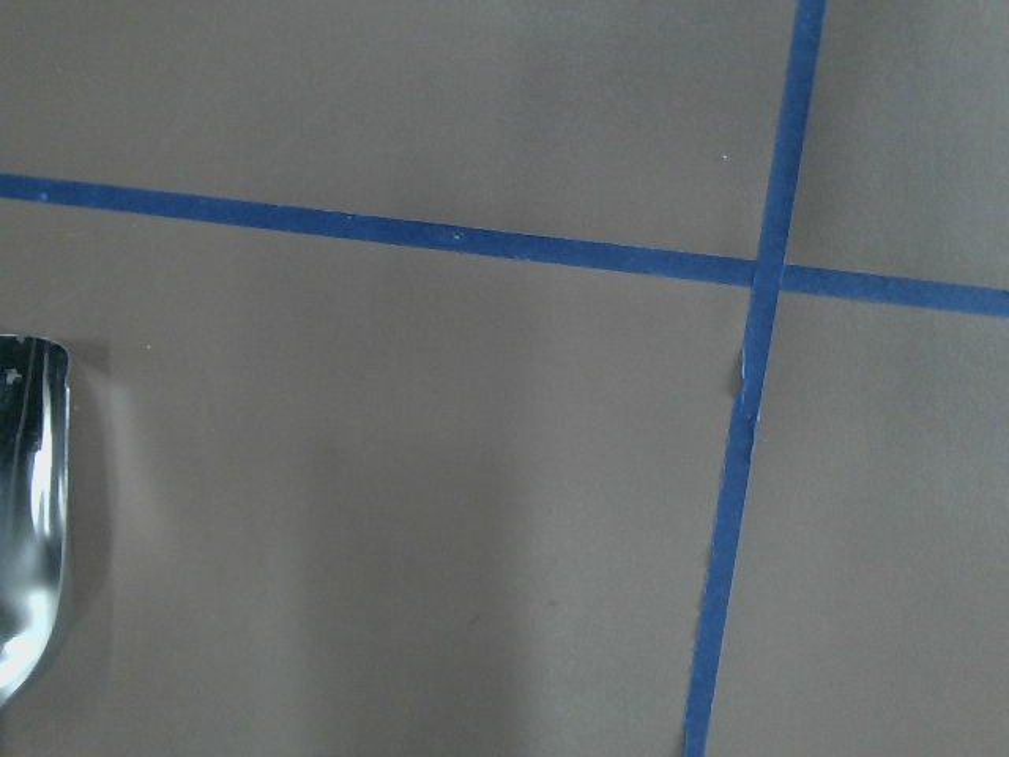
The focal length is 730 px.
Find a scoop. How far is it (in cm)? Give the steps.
Pixel: (33, 363)
Endpoints: (34, 338), (34, 669)
Span in the image = 669 - 338 = 331 px
True span ≈ 13.6 cm
Depth = focal length × true span / span in the image = 730 × 13.6 / 331 = 30.0 cm
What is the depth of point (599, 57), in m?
0.273
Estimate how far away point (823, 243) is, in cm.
27.1
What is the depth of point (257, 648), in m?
0.303
